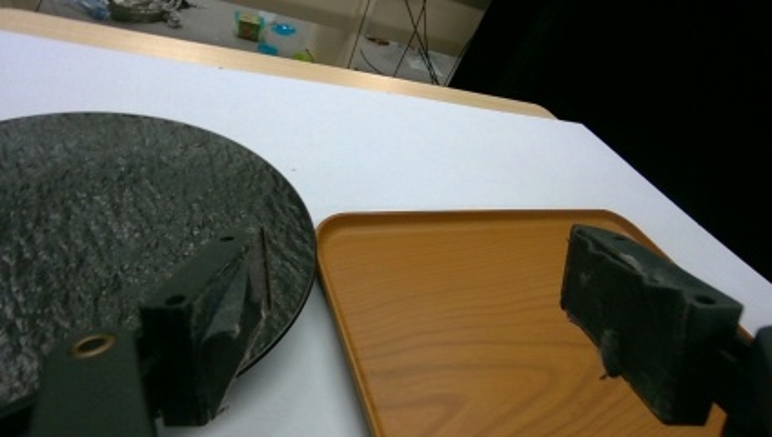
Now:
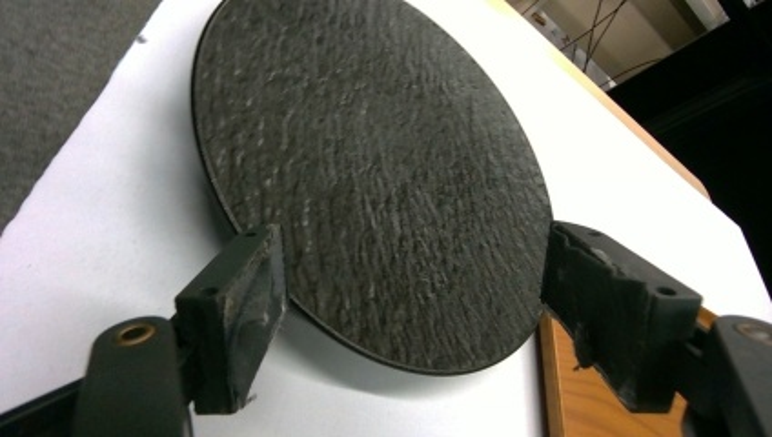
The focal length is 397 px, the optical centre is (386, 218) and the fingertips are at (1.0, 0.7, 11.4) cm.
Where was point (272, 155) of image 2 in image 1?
out of view
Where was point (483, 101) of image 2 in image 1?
[212, 152]
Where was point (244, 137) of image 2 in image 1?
out of view
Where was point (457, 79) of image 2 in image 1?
[178, 147]
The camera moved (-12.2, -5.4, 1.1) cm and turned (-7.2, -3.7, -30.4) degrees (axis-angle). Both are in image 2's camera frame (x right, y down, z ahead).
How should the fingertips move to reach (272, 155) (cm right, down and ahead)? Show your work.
Match in image 1: out of view, so can't triangulate
Estimated depth ≈ 16.3 cm
Right of the camera = (x − centre x) × depth / focal length = (272 − 386) × 16.3 / 397 = -4.7 cm
Down from the camera = (y − centre y) × depth / focal length = (155 − 218) × 16.3 / 397 = -2.6 cm
Offset = (right, down, depth) − fingertips = (-4.7, -2.6, 16.3) − (1.0, 0.7, 11.4) = (-5.7, -3.3, 4.9) cm
If I closed now, would that point be between the fingertips? no
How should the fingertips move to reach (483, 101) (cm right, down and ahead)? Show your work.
Match in image 1: (212, 152)
Lens distortion: small
Corrected for the turn = (212, 152) rotated by (7.2, 3.7, 30.4) degrees = (305, 29)
Parallax in x = 305 − 483 = -178 px
Pixels from centre = 305 − 386 = -81 px
Depth = (focal length × move right − pixels from centre × move ahead) / parallax = (397 × (-12.2) − (-81) × 1.1) / (-178) = (-4843.4 − (-89.1)) / (-178) = -4754.3 / (-178) = 26.7 cm
Right of the camera ≈ 6.6 cm
Down from the camera ≈ -8.0 cm
Offset = (right, down, depth) − fingertips = (6.6, -8.0, 26.7) − (1.0, 0.7, 11.4) = (5.6, -8.7, 15.3) cm
If I closed now, would that point be between the fingertips? no
